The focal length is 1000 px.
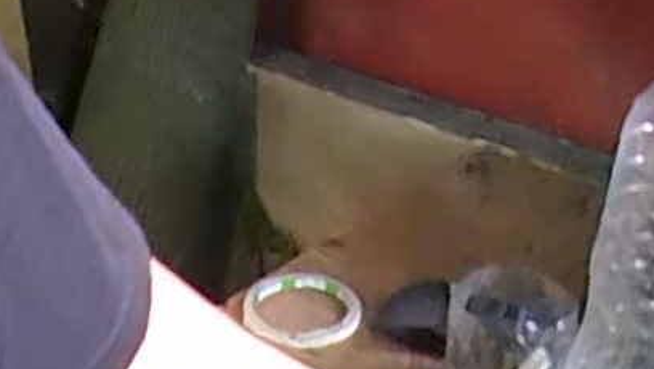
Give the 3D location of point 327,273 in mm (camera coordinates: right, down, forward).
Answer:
(0, 79, 889)

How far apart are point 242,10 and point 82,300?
918 millimetres

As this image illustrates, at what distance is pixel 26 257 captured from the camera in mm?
284

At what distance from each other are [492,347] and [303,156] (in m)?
0.574

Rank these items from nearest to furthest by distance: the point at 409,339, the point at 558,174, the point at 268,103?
the point at 409,339 < the point at 558,174 < the point at 268,103

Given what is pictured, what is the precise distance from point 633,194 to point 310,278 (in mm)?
333

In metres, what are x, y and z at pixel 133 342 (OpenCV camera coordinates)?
(-0.067, 0.055, 0.346)

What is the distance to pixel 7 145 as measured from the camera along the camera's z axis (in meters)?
0.266

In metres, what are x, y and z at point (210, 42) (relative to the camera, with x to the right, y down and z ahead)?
(-0.144, -0.174, 1.241)

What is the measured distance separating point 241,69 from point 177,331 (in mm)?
871

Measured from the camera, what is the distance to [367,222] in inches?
45.80

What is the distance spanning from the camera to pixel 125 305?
1.098 feet

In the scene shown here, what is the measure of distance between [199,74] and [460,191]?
0.371m

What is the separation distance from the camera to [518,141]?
1.144m

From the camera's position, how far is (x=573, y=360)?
682 mm

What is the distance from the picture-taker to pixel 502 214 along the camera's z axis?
42.41 inches

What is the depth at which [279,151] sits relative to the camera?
126.6cm

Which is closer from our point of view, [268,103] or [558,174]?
[558,174]

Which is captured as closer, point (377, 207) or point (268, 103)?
point (377, 207)

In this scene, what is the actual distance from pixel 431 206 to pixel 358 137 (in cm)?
16.0

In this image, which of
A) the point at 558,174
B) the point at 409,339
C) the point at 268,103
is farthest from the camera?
the point at 268,103

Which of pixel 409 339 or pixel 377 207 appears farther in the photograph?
pixel 377 207

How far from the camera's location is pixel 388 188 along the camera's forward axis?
1.166 metres
